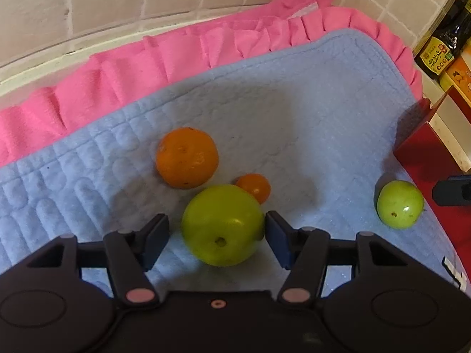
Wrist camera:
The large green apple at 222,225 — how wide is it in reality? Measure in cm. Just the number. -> 4.4
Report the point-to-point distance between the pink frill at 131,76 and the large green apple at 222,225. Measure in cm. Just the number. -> 14.8
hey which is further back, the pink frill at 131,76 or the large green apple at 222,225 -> pink frill
